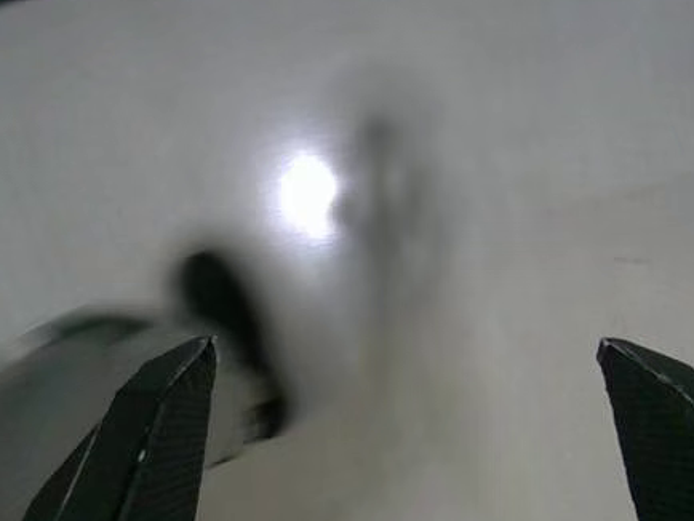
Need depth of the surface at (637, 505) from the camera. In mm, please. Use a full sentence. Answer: The distance from the camera to the surface at (637, 505) is 101 mm.
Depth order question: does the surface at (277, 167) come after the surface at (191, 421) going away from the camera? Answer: yes
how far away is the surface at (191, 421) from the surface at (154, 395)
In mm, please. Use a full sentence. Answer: The distance separating the surface at (154, 395) and the surface at (191, 421) is roughly 12 mm.
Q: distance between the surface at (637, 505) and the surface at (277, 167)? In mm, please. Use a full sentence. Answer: The estimated distance from the surface at (277, 167) to the surface at (637, 505) is 492 mm.
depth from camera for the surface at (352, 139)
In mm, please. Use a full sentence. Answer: The camera depth at the surface at (352, 139) is 563 mm.
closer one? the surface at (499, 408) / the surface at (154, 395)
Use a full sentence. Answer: Depth-wise, of the surface at (499, 408) and the surface at (154, 395), the nearer is the surface at (154, 395).
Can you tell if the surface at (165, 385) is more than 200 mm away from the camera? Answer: no
